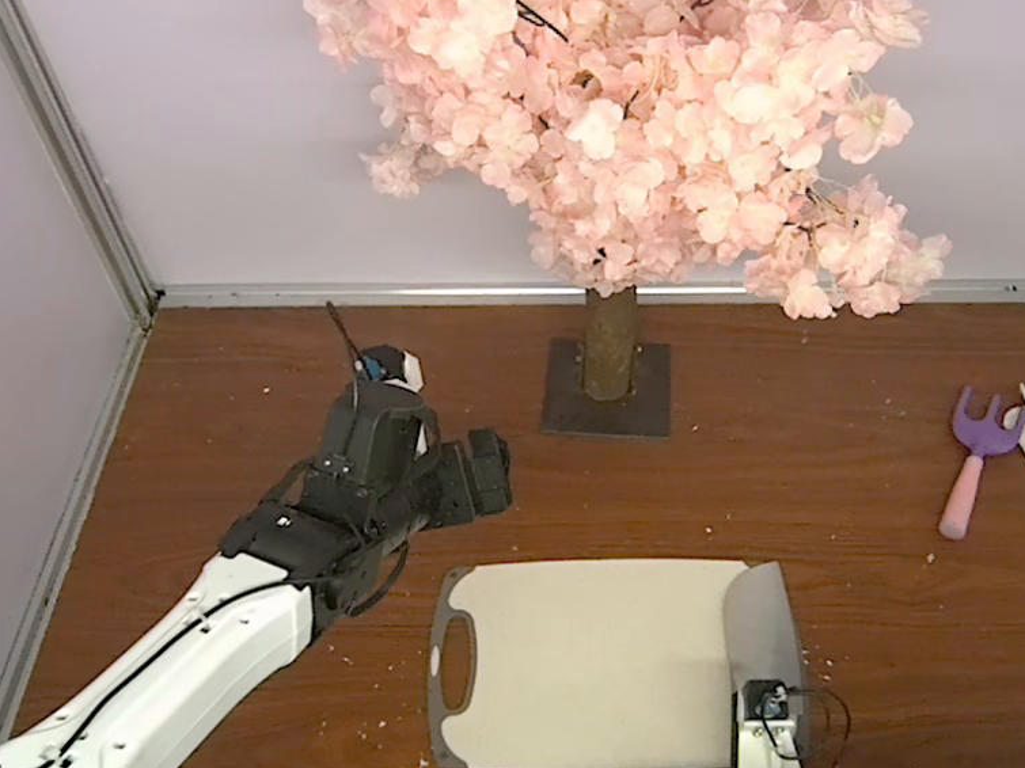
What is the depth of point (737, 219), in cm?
74.9
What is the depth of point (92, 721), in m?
0.469
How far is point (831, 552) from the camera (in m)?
1.006
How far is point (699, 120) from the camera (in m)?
0.658
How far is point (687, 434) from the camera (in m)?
1.106
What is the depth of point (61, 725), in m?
0.466
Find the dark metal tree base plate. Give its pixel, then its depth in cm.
(568, 405), 112.5 cm
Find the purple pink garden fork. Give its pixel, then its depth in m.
(989, 434), 1.075 m
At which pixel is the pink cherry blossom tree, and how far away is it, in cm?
(676, 65), 65.9 cm
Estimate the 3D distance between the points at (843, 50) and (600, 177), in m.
0.206
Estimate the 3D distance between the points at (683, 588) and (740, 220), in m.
0.399
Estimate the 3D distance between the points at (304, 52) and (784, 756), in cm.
64.7
